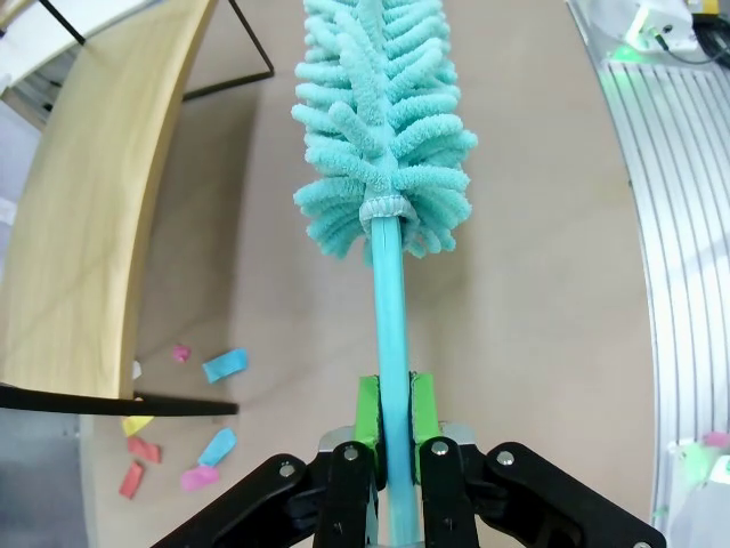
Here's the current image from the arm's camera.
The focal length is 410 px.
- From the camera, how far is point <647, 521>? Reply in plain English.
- 26.5cm, roughly.
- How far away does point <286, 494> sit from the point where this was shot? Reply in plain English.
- The depth is 9.2cm.
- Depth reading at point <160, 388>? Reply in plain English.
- Roughly 39.4cm.
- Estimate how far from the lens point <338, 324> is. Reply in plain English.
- Depth: 37.1cm.
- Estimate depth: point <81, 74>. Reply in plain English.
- I'd say 33.6cm.
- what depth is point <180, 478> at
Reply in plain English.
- I'd say 36.2cm.
